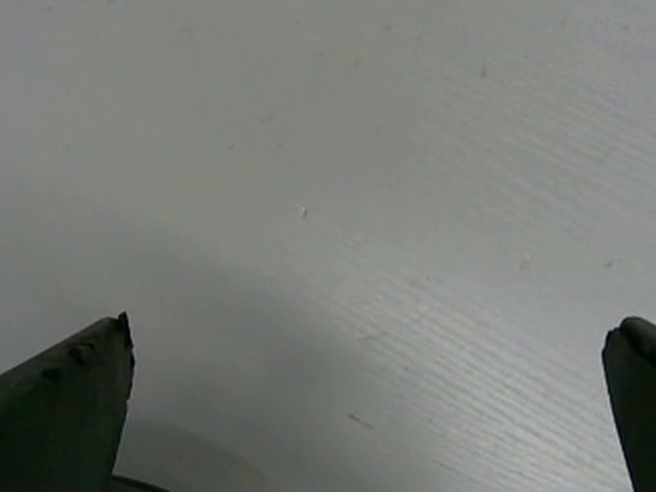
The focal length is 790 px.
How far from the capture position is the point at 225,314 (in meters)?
0.296

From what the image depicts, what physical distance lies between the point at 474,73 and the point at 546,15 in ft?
0.133

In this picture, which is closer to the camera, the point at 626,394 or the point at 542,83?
the point at 626,394

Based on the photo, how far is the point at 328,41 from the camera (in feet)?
1.025

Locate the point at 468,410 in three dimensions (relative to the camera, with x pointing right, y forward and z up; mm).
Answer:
(51, 292, -61)

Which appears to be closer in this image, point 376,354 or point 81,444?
point 81,444

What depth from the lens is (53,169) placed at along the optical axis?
11.95 inches

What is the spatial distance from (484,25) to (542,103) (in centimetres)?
4.0

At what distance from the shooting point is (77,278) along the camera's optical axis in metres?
0.298

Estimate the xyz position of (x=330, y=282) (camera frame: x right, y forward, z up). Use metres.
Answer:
(0.000, 0.298, -0.014)

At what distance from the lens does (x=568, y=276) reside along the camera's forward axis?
0.982 feet

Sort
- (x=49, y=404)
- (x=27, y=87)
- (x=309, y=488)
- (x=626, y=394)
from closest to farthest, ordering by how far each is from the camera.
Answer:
1. (x=49, y=404)
2. (x=626, y=394)
3. (x=309, y=488)
4. (x=27, y=87)

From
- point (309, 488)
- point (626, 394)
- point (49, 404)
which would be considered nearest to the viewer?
point (49, 404)

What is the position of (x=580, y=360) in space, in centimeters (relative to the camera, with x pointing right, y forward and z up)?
(9.5, 29.5, -4.3)

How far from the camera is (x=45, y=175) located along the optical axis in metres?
0.303

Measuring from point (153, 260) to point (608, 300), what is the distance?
0.571 feet

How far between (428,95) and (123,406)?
200mm

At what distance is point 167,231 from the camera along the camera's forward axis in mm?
300

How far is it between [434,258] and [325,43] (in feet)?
0.315

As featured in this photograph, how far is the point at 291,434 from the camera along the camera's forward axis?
11.43 inches

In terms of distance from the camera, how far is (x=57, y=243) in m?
0.299

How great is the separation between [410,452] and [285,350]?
59 millimetres
